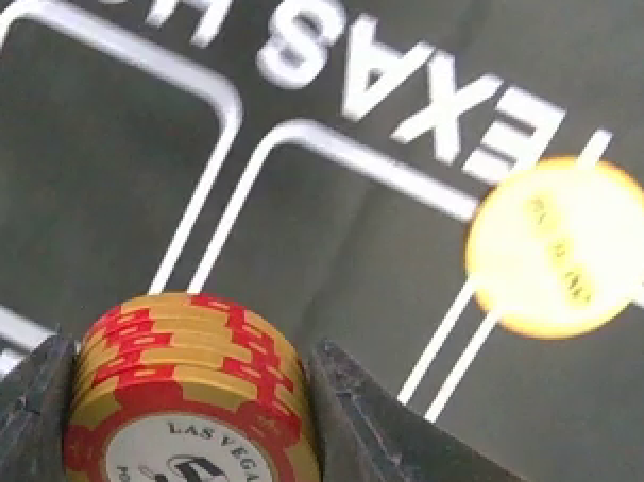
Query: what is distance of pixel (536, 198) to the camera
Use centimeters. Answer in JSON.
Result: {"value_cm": 23.1}
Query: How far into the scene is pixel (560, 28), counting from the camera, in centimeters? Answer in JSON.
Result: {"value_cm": 22.0}
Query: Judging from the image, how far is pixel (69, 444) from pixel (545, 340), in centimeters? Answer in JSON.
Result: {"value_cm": 16.1}
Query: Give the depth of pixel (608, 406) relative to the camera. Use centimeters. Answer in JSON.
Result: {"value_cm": 25.1}
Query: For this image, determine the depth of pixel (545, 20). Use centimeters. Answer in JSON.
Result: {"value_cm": 21.9}
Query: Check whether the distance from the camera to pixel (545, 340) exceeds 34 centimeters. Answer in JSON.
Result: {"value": false}
